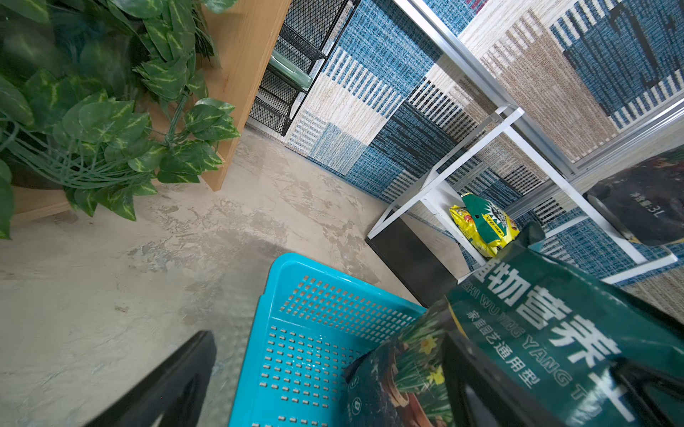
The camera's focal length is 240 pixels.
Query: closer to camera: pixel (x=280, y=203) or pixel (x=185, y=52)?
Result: pixel (x=185, y=52)
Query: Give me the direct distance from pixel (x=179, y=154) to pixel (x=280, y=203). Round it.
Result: 27 centimetres
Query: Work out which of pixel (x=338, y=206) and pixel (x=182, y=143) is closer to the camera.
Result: pixel (x=182, y=143)
